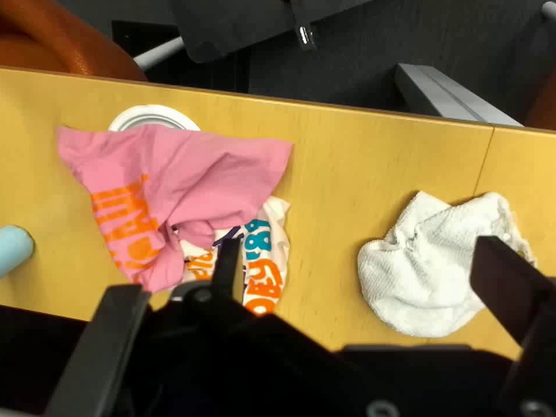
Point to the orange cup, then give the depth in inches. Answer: Orange cup not visible.
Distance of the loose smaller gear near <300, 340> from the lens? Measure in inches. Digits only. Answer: Not in this picture.
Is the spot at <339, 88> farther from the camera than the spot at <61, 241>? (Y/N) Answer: Y.
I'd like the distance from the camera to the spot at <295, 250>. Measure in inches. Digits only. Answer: 26.6
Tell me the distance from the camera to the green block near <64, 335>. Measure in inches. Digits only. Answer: No green block in this image.
